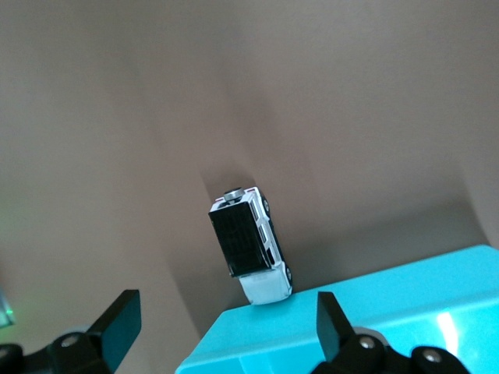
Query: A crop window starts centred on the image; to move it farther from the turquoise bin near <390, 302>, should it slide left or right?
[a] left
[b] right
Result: a
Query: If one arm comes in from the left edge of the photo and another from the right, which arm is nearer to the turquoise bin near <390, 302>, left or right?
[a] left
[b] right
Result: b
